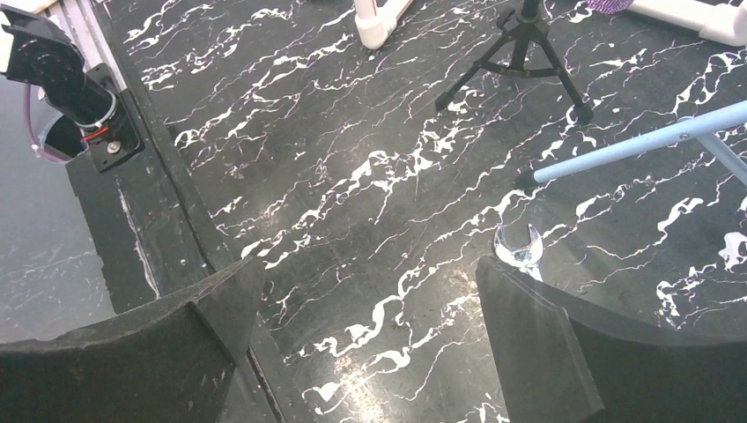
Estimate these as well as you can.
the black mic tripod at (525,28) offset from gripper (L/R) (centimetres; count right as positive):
+15
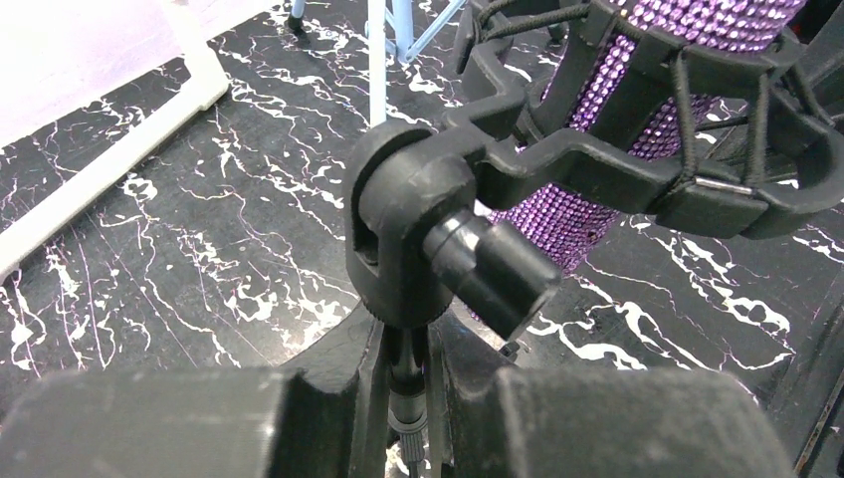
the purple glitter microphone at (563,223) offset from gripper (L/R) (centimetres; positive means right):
+5
